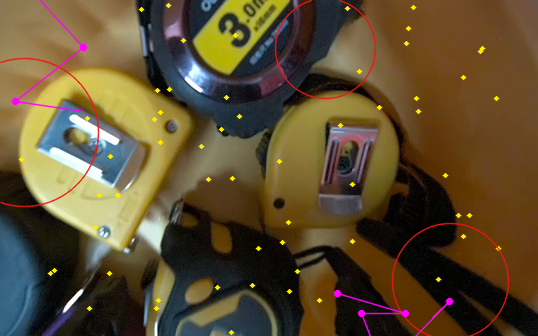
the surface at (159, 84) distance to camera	10.4 cm
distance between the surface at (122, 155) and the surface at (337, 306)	9.3 cm
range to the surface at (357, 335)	9.0 cm
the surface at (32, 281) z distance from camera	9.1 cm
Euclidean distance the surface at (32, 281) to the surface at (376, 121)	14.0 cm
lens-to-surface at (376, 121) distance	11.0 cm
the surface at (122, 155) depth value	9.5 cm
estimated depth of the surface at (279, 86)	9.5 cm
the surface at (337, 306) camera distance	10.4 cm
